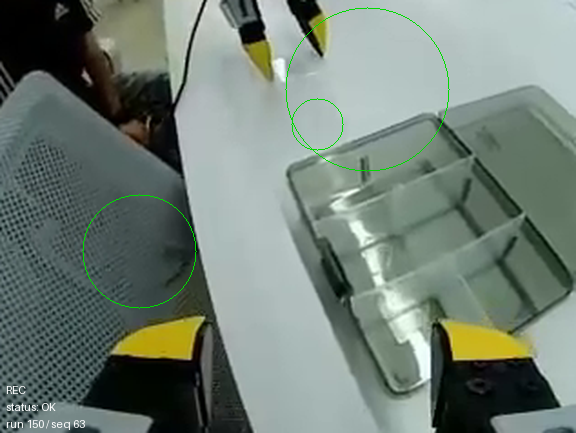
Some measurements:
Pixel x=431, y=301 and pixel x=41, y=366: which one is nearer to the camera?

pixel x=41, y=366

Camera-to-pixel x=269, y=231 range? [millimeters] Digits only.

288

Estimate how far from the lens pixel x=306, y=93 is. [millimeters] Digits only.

374

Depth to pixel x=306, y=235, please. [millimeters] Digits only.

280

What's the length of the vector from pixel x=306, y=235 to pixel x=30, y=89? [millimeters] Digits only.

232

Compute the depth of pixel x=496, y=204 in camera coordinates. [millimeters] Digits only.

223

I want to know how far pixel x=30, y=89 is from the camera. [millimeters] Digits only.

221

